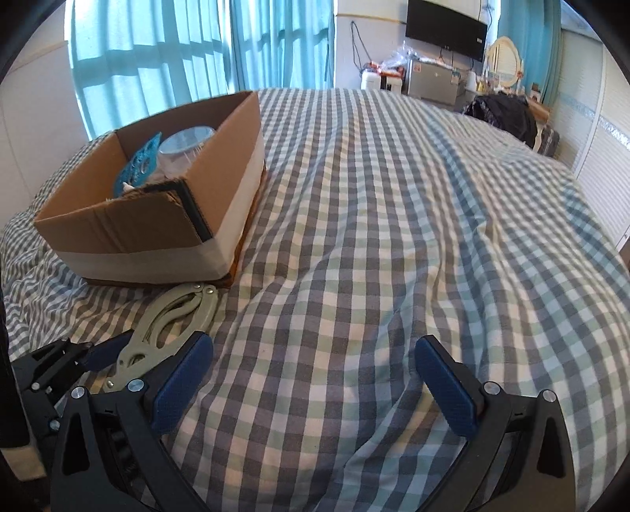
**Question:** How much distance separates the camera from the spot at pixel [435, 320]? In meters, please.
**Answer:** 0.128 meters

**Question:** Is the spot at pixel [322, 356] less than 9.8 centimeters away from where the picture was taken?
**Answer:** no

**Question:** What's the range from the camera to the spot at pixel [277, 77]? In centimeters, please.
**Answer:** 171.2 centimeters

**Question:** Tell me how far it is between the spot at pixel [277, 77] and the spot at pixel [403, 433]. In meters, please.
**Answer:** 2.443 meters

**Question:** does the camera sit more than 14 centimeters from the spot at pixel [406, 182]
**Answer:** yes

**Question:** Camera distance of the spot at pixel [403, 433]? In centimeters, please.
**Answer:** 9.4 centimeters

